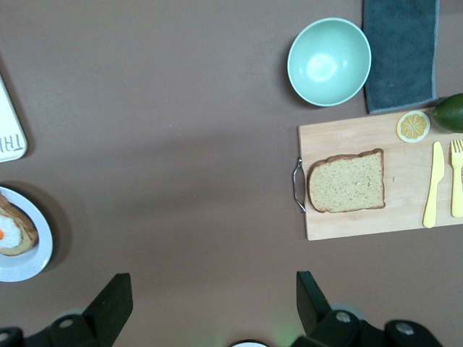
In the tool frame, what's the up-or-down component of the offset to the cutting board located at (357, 135) from the tool axis? 0.091 metres up
To line the hand up with the slice located at (344, 182), how far left or right, and how far up or down? 0.227 metres right, 0.002 metres up
find the forward offset of the slice located at (344, 182) from the fingertips along the approach axis approx. 0.369 metres
Compute the distance along the gripper's forward axis from the finger tips to the mint green bowl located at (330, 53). approx. 0.342 metres
Give me the side offset to the cutting board located at (357, 135), measured from the fingertips. 0.246 metres right
Tell me which way, left or right, the TCP should go for the mint green bowl. right
If we only count the gripper's forward direction, how far is the cutting board located at (357, 135) from the fingertips? approx. 0.365 metres
